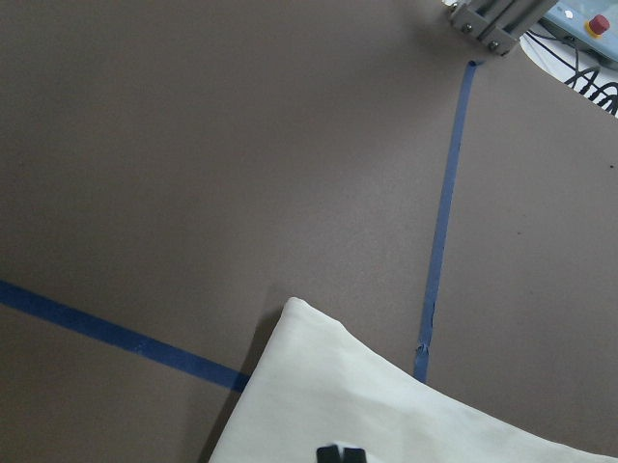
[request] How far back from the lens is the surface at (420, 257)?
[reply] 32.6 centimetres
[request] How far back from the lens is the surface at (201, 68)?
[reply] 31.3 centimetres
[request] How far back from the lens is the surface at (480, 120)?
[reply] 40.9 centimetres
